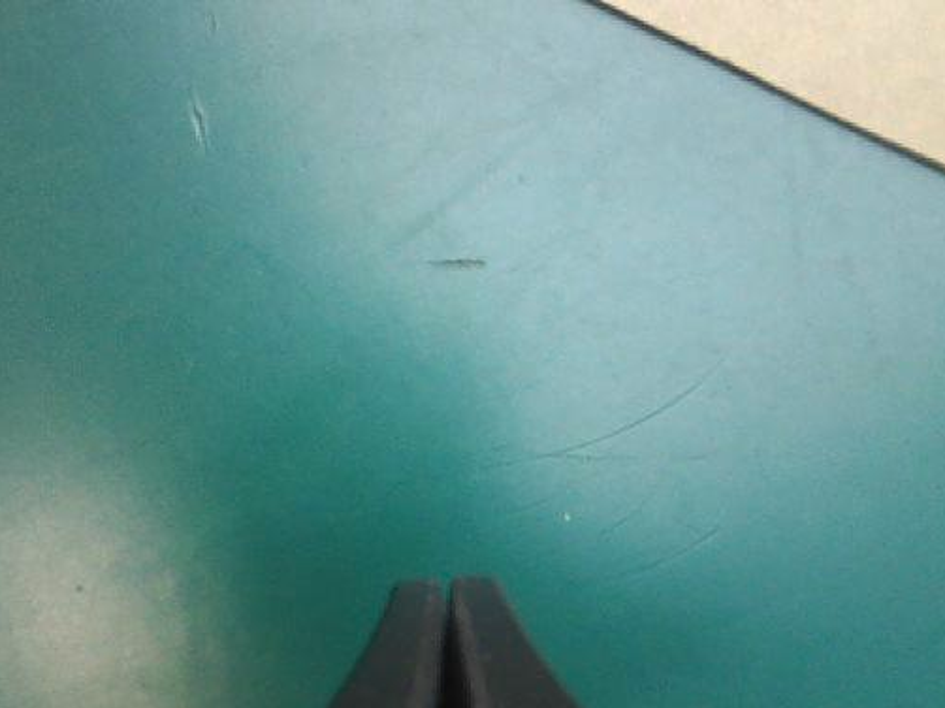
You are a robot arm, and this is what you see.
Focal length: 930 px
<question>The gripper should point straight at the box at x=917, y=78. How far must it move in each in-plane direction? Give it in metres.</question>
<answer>0.077 m to the right and 0.068 m up in the gripper's own frame.</answer>
